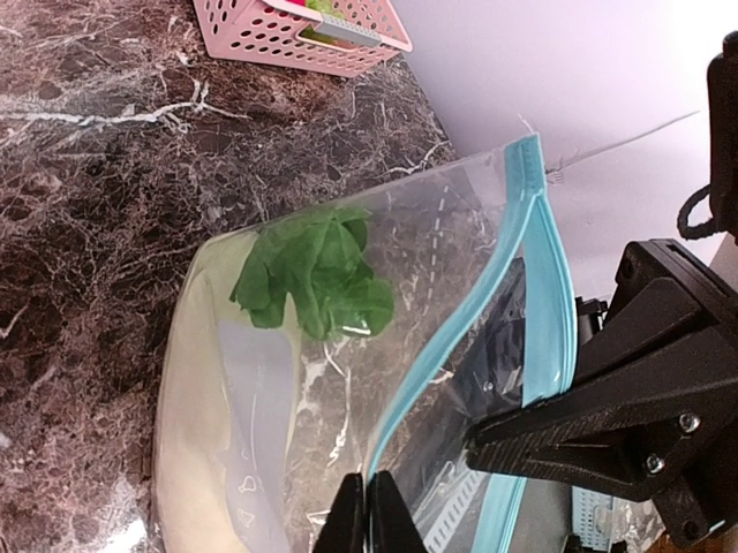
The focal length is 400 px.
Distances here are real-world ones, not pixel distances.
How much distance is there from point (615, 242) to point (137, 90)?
66.0 centimetres

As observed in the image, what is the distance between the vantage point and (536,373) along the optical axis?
0.292 ft

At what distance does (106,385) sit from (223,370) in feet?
0.25

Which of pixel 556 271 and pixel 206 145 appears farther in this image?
pixel 206 145

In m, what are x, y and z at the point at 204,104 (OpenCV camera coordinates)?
(-0.118, -0.133, 0.268)

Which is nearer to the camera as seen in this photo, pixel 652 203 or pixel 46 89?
pixel 46 89

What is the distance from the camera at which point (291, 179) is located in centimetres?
31.4

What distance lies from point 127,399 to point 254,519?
0.11 m

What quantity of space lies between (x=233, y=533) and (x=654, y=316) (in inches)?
9.72

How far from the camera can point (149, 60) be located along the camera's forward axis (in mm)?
237

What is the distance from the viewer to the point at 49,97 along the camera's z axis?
0.584 ft

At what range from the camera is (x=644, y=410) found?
0.251 ft

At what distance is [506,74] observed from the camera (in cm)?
53.7

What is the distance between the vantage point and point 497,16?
0.50m

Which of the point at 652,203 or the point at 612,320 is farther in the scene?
the point at 652,203

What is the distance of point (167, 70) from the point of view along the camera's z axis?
248mm

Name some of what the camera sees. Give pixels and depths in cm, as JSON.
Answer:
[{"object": "teal zipper", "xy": [542, 288], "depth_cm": 8.7}]

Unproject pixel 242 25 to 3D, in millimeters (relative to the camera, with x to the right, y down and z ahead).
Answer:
(-88, -191, 250)
